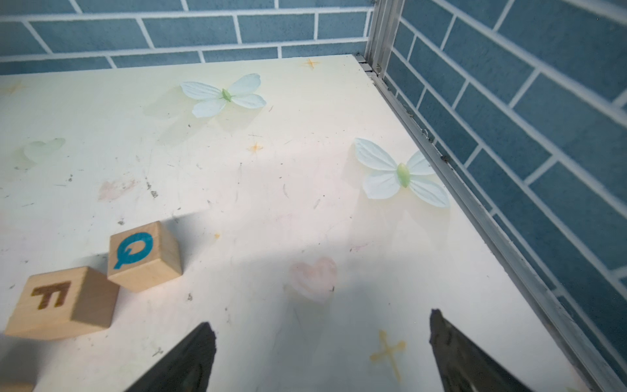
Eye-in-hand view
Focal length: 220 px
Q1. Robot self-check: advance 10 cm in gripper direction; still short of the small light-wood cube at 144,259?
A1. Nope

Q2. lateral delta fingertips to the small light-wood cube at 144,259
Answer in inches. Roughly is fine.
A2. left by 4

